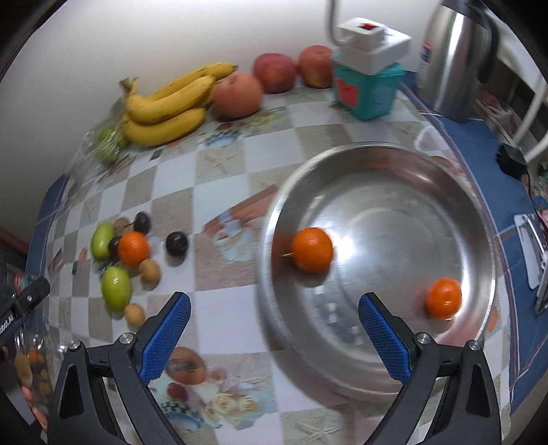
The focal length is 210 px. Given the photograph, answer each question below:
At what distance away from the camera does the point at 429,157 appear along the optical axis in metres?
0.167

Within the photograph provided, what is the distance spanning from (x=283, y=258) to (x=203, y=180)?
14.0 centimetres

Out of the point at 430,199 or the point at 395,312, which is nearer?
the point at 395,312

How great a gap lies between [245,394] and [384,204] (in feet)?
0.739

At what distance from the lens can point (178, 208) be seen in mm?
229

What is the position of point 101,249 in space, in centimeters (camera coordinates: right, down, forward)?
(-22.0, 1.8, 20.4)

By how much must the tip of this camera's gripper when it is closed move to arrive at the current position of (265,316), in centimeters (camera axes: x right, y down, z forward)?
(-0.8, 3.4, 4.4)

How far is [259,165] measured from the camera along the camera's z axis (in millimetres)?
232

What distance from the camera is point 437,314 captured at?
12.7 centimetres

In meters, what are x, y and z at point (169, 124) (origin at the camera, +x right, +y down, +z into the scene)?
(-0.158, -0.169, 0.260)

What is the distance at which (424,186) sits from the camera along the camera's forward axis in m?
0.180

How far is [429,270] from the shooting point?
160 millimetres

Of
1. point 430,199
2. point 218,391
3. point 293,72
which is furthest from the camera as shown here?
point 293,72

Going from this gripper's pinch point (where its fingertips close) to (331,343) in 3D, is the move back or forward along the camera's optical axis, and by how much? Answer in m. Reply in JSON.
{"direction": "forward", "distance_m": 0.023}

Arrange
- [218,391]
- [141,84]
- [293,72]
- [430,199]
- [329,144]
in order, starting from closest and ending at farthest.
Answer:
[218,391] < [430,199] < [329,144] < [293,72] < [141,84]

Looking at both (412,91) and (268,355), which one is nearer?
(268,355)

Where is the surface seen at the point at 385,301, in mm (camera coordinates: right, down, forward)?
(99, 58, 159)

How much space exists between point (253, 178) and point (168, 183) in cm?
11.8

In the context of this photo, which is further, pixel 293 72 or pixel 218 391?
pixel 293 72

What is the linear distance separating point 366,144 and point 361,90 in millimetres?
90

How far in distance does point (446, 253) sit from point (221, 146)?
0.296 m

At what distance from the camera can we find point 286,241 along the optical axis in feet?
0.580

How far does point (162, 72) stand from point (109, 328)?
1.467 ft

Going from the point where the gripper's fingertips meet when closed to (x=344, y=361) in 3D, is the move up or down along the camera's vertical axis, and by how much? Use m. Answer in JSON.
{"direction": "down", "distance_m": 0.065}

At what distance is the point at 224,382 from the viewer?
154mm

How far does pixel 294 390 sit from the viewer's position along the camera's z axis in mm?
144

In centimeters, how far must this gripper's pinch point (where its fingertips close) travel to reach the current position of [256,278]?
6.0
